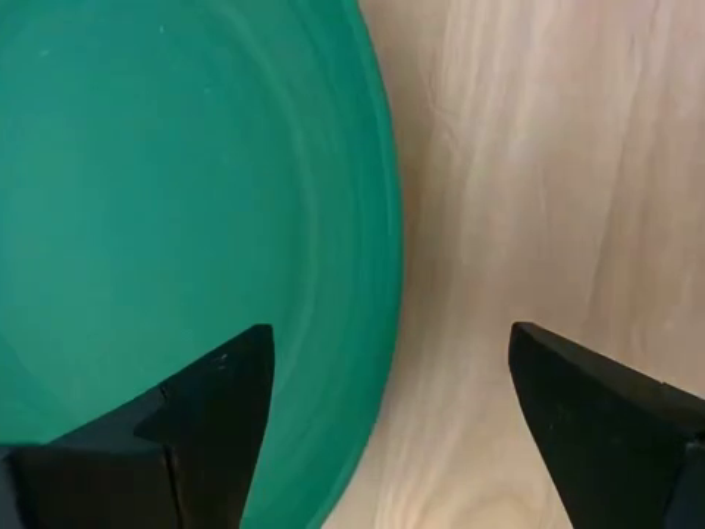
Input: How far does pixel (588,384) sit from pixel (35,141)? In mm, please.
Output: Approximately 182mm
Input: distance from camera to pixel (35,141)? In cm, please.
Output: Approximately 16.3cm
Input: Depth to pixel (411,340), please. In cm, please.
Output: Approximately 13.1cm
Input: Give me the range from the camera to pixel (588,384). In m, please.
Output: Approximately 0.077m
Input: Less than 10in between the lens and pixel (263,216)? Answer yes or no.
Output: Yes
